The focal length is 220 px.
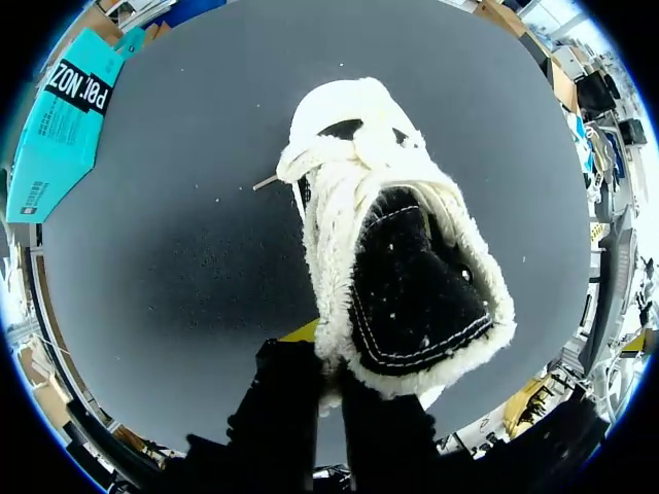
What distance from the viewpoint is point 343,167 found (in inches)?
3.37

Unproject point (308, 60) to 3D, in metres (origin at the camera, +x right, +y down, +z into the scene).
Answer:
(-0.022, -0.174, 0.154)

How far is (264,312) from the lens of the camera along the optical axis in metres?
0.161

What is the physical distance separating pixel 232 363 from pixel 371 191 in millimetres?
188

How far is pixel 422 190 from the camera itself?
0.272 ft

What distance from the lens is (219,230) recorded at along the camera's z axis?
15.7cm

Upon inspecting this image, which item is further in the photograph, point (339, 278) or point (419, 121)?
point (419, 121)

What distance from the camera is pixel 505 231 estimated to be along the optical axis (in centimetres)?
17.1

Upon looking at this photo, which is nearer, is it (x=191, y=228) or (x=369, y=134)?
(x=369, y=134)

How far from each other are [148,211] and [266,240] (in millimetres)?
128

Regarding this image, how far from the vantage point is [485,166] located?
16.8 centimetres

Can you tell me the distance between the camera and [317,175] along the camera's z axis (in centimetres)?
9.2

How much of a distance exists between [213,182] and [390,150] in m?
0.142

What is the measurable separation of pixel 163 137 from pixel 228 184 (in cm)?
10.3

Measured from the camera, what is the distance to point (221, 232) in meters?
0.157

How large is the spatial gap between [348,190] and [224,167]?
5.05 inches

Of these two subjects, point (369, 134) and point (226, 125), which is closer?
point (369, 134)

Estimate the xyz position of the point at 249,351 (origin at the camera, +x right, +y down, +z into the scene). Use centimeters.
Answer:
(-7.1, 9.6, 16.2)

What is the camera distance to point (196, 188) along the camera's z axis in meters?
0.154

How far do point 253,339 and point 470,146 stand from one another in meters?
0.265

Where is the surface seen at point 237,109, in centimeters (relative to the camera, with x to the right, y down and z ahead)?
(-8.3, -11.6, 15.3)
